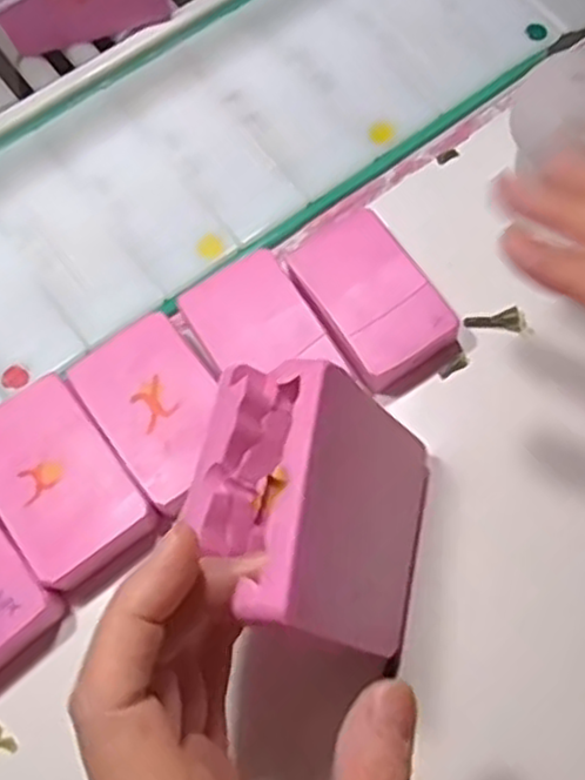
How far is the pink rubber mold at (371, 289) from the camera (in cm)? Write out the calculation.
Edges: (324, 225), (424, 366)
True size ≈ 7.1 cm
Size in the image = √((424 − 324)² + (366 − 225)²) = 173 px
Focal length ≈ 820 px
Depth = focal length × true size / size in the image = 820 × 7.1 / 173 = 33.7 cm
